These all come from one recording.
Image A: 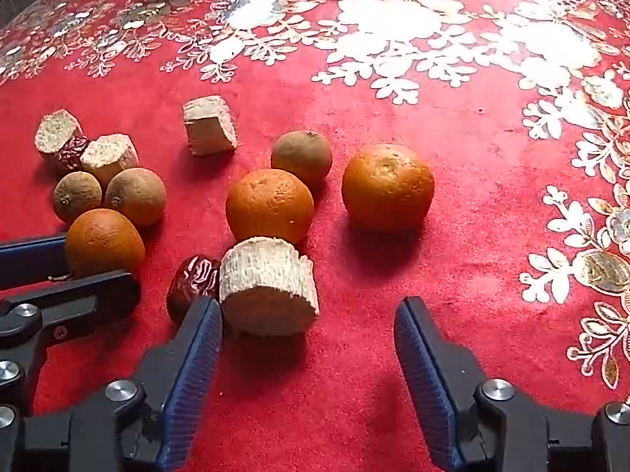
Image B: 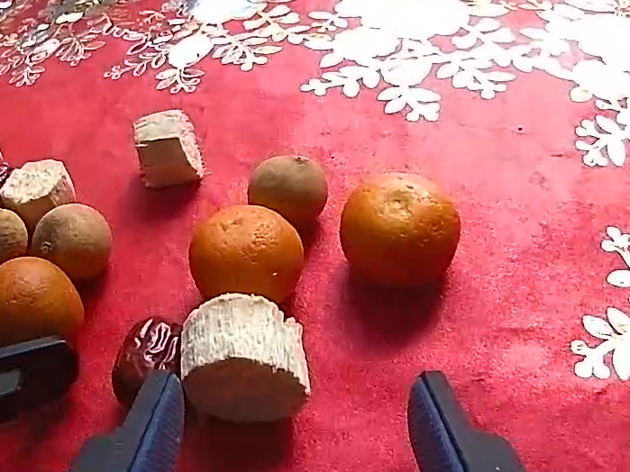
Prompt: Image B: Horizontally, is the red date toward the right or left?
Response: left

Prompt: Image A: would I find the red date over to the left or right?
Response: left

